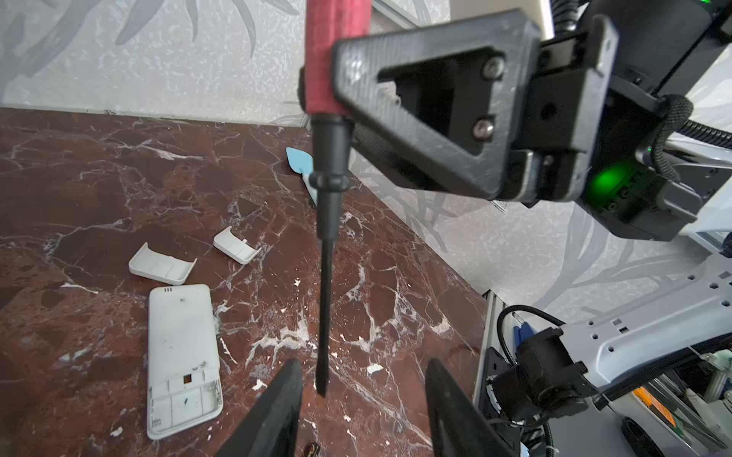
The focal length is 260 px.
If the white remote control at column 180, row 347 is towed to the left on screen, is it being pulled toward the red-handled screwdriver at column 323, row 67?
No
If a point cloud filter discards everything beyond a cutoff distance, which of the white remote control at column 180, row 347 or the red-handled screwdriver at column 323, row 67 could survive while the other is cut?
The red-handled screwdriver
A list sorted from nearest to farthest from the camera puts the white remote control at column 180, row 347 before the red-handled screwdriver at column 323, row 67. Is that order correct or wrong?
Wrong
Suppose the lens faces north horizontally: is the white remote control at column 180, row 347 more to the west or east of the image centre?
West
